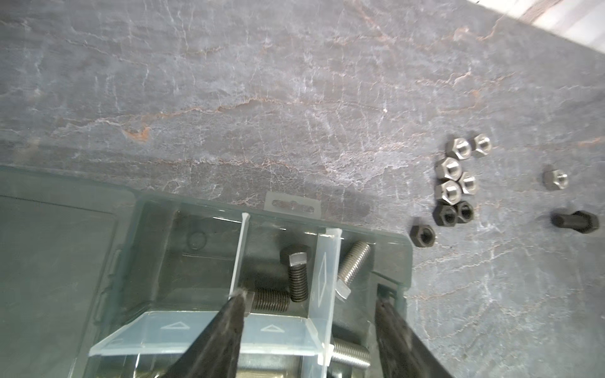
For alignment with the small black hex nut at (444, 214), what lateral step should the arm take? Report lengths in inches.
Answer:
5.9 to the right
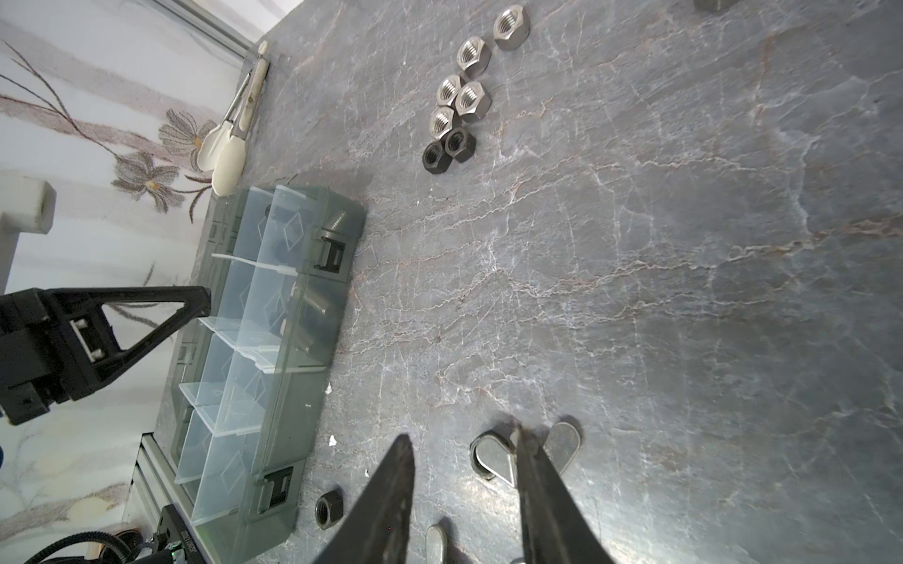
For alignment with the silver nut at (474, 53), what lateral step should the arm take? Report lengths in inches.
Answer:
0.5 to the right
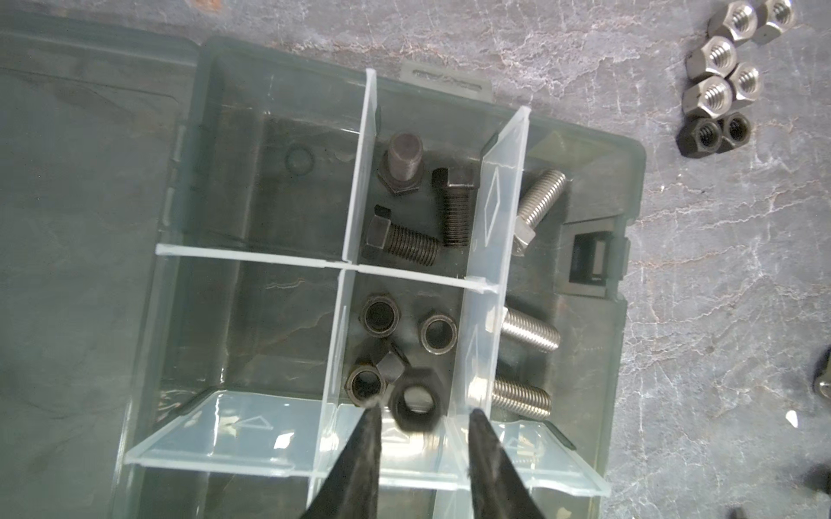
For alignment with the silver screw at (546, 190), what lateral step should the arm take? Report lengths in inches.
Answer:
2.8 to the right
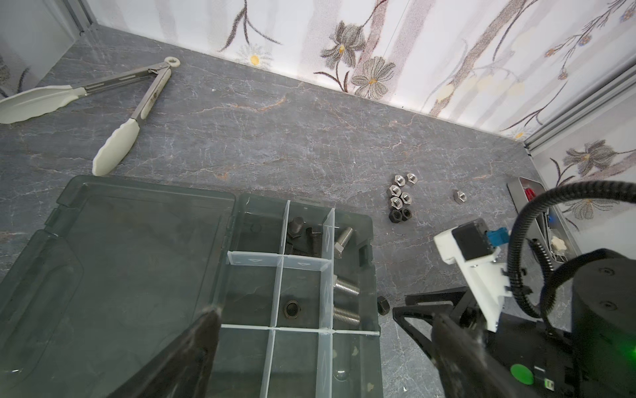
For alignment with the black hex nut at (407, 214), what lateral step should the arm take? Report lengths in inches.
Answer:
6.3 to the right
